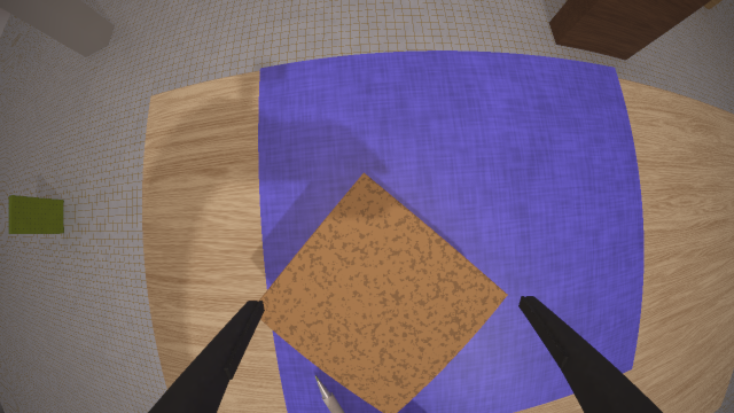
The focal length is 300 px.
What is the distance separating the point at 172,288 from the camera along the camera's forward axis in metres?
0.266

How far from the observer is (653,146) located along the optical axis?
25.5 cm

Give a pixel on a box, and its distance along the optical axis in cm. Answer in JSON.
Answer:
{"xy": [379, 298], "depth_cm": 19.5}

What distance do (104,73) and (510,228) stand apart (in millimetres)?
1869

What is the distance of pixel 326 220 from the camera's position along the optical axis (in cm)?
19.9

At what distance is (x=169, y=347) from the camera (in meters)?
0.263

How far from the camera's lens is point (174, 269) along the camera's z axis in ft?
0.877

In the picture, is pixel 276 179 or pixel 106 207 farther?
pixel 106 207

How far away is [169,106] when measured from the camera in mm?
277

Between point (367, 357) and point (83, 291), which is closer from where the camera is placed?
point (367, 357)

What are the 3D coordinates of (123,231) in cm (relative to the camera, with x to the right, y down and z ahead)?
(-106.0, 10.7, 102.5)

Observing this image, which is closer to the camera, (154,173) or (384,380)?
(384,380)

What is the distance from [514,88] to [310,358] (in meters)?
0.300

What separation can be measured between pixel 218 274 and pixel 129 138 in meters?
1.262

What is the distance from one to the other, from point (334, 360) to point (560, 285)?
0.224 m

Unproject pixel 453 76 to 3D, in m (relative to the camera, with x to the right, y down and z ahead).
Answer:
(0.083, -0.125, 0.266)

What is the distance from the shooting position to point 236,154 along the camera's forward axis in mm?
270

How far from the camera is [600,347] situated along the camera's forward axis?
246mm
